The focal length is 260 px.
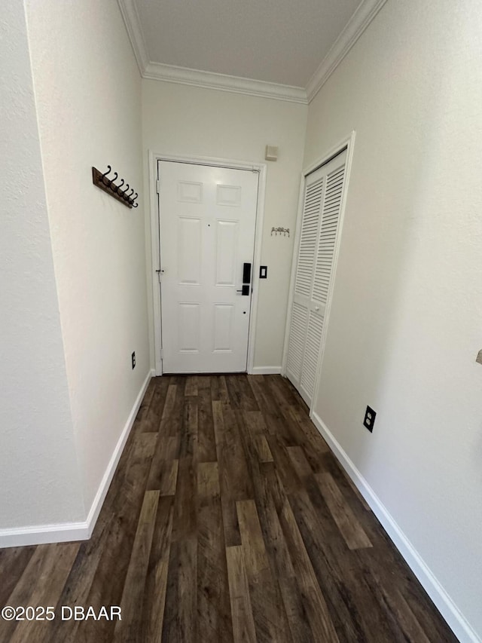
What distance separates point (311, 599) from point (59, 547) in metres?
1.07

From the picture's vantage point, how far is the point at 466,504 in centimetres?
92

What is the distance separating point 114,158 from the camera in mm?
1495

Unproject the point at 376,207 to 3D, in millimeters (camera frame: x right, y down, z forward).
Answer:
(736, -616, 1409)

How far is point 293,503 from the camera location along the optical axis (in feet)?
4.53

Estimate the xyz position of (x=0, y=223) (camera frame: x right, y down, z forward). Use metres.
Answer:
(-0.73, -0.30, 0.79)

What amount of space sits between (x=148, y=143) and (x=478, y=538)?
3.00m

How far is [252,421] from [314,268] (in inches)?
52.0

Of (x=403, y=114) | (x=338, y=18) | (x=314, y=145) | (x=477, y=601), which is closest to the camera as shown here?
(x=477, y=601)

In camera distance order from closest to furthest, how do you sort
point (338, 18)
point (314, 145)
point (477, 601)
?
point (477, 601) → point (338, 18) → point (314, 145)

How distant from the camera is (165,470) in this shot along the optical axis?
1.55 m

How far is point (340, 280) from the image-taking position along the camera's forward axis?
5.75ft

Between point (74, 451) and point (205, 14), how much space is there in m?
2.46

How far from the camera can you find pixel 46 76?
0.80 meters

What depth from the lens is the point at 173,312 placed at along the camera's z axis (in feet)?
8.35

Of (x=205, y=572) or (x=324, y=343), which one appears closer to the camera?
(x=205, y=572)

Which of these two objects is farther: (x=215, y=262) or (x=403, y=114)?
(x=215, y=262)

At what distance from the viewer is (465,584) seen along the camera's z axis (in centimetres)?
91

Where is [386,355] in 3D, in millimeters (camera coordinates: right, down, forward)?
(737, 171, 1316)

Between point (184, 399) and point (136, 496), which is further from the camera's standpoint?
point (184, 399)

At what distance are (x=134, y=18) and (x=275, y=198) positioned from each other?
1462 mm

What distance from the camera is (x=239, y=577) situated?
1.05m

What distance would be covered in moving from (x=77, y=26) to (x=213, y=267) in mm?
1643
